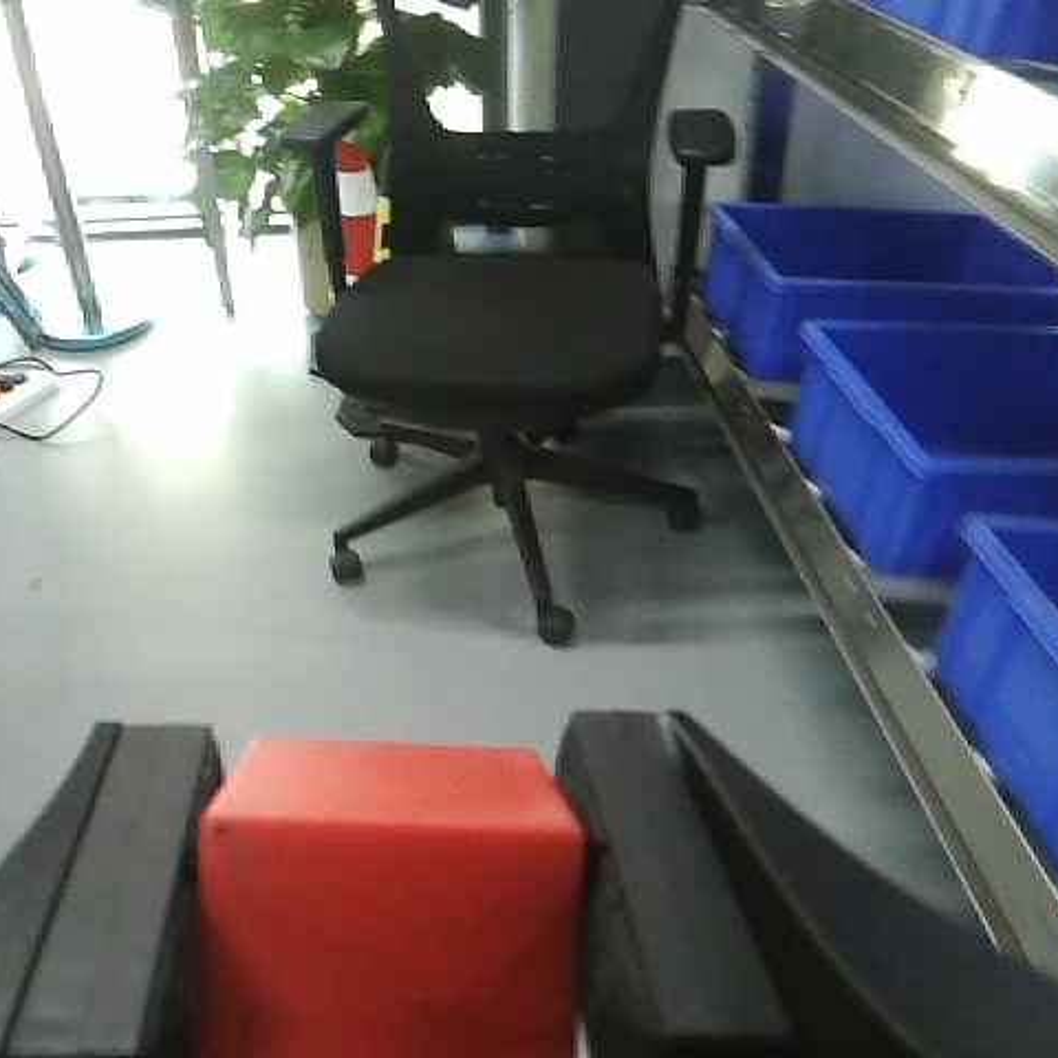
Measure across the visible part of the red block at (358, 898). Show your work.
Real size: about 3.2 cm
Edges: (201, 898), (578, 898)
Size in the image = 578 - 201 = 377 px
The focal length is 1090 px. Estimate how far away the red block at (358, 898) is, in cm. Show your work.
Depth = focal length * real size / size in the image = 1090 * 3.2 / 377 = 9.3 cm
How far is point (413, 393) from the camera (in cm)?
145.5
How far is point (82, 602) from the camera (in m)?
1.772
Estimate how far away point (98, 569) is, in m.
1.852
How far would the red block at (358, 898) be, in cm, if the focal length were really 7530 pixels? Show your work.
Depth = focal length * real size / size in the image = 7530 * 3.2 / 377 = 63.9 cm
